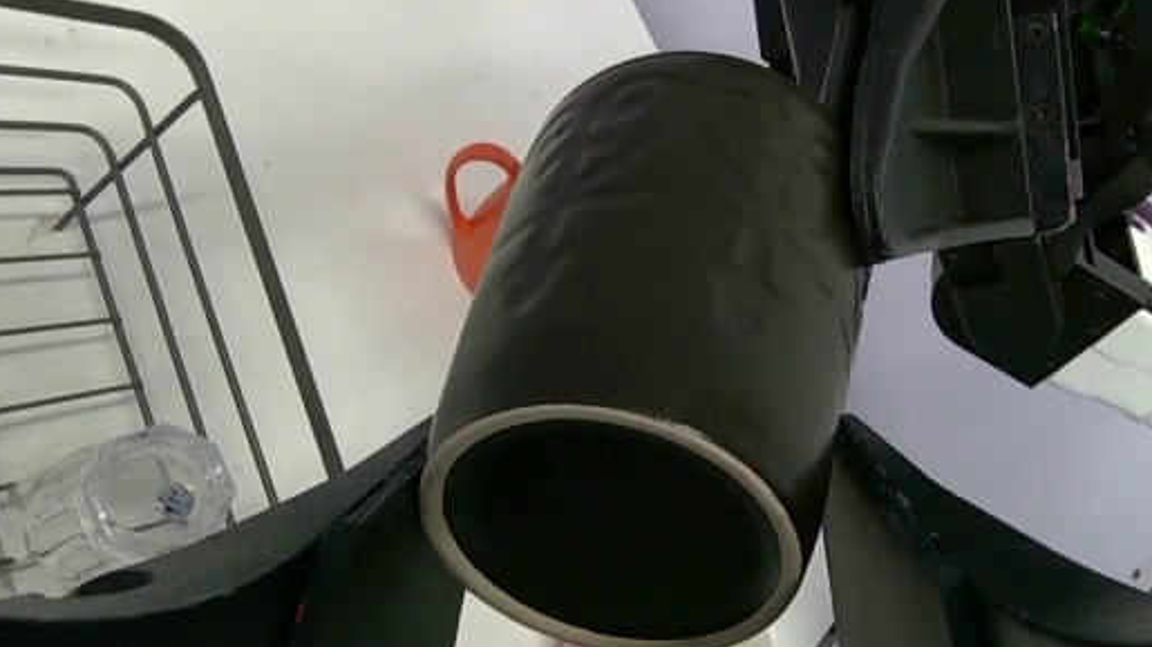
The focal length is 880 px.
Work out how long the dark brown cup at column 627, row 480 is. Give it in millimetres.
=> 91 millimetres
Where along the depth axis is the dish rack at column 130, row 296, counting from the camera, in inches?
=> 15.9 inches
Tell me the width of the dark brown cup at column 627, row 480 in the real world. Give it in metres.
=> 0.053 metres
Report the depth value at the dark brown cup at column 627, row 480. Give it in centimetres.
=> 13.1 centimetres
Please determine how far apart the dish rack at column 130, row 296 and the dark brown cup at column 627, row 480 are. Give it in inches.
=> 14.6 inches
